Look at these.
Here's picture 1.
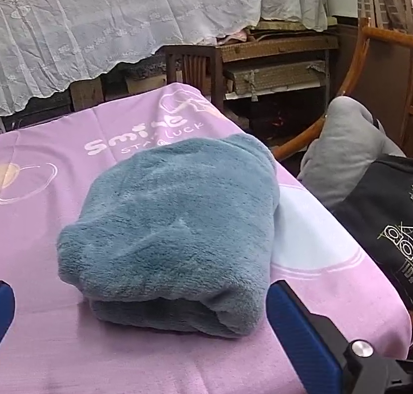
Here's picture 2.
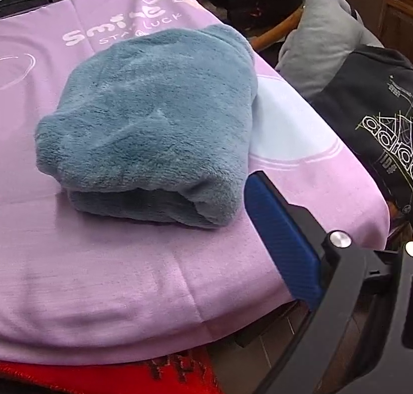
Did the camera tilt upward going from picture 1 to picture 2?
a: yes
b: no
b
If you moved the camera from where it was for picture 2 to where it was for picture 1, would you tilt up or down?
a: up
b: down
a
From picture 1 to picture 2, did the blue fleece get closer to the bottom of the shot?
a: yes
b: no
b
